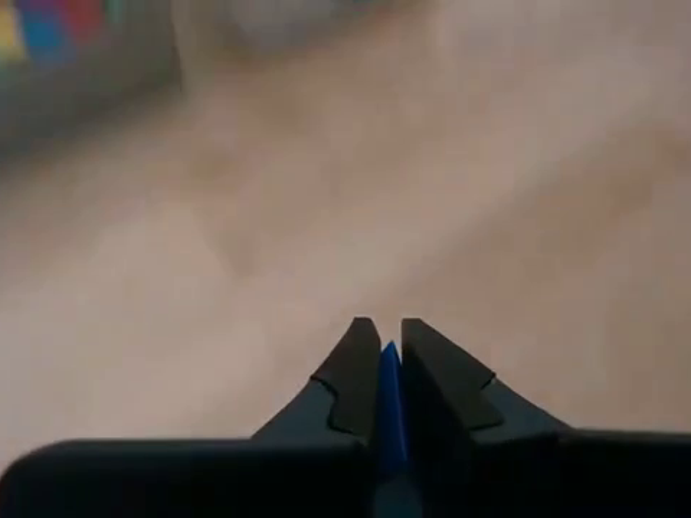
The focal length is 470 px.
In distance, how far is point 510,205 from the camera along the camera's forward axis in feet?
0.775

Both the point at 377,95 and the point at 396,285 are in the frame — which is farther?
the point at 377,95

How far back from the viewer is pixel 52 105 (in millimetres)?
245

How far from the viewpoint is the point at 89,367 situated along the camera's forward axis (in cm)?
18.6

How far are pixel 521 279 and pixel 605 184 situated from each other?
3.10 inches

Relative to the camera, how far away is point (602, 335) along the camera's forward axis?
0.670 ft

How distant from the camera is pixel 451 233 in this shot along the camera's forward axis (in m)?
0.226

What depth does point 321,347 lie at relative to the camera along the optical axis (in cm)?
19.5

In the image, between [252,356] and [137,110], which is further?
[137,110]

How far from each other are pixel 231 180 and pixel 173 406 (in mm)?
112

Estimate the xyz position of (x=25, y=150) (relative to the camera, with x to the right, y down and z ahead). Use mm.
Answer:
(-166, -57, 236)

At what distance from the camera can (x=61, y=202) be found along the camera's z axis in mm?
222

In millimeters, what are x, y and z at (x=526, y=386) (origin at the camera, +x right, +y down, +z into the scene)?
(74, 52, 192)

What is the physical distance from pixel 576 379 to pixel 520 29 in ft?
0.751

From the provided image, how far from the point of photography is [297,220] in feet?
0.737

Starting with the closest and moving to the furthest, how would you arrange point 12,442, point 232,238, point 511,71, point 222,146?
1. point 12,442
2. point 232,238
3. point 222,146
4. point 511,71

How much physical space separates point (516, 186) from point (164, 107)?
0.637 feet
